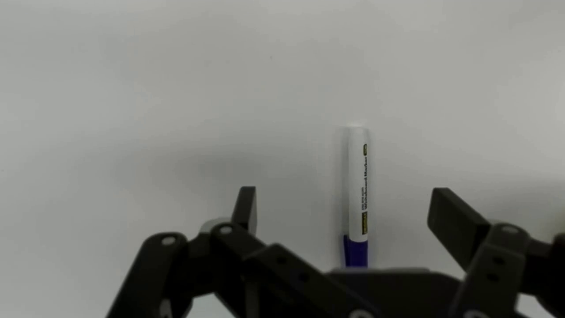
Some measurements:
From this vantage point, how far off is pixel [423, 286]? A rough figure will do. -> Pixel [423, 286] is at a depth of 9 centimetres.
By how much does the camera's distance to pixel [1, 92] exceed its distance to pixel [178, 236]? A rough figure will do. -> The distance from the camera to pixel [1, 92] exceeds that to pixel [178, 236] by 16 centimetres.
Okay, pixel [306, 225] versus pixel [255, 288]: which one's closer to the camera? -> Looking at pixel [306, 225] and pixel [255, 288], what sits nearer the lens is pixel [255, 288].
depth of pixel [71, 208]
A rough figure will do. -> Pixel [71, 208] has a depth from the camera of 29 centimetres.
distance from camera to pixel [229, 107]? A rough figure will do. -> From where the picture was taken, pixel [229, 107] is about 26 centimetres away.
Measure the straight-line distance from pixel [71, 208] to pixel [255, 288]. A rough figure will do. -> The distance of pixel [71, 208] from pixel [255, 288] is about 26 centimetres.
